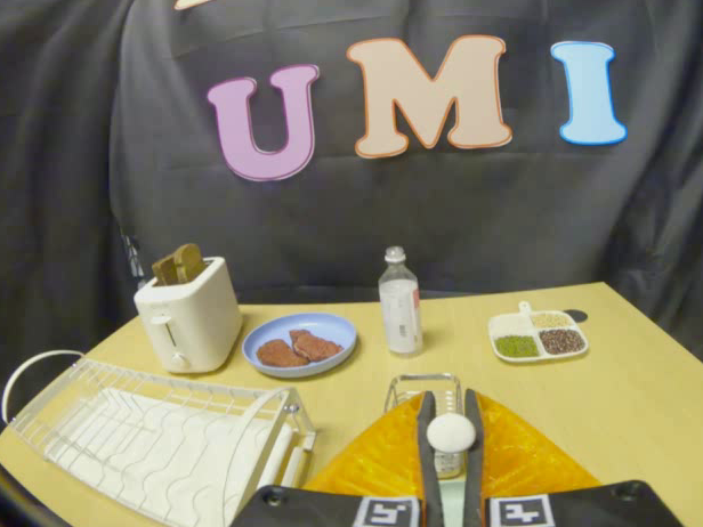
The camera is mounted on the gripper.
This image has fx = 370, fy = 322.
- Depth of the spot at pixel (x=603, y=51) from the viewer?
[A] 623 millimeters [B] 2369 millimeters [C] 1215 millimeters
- A
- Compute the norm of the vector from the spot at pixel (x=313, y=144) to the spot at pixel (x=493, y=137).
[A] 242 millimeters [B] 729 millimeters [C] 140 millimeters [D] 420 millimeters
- D
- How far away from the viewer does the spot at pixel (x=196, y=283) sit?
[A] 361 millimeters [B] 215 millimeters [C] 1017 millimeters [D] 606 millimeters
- D
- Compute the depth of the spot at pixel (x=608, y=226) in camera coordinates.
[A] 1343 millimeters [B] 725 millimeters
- B
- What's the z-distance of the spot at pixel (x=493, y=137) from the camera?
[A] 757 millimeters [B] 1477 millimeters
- A
